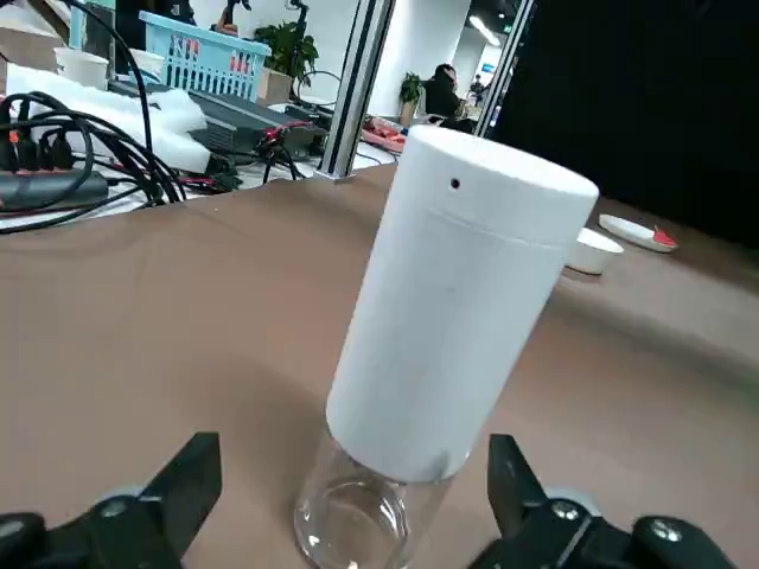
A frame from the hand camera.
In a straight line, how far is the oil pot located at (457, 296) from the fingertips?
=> Distance is 6.3 cm.
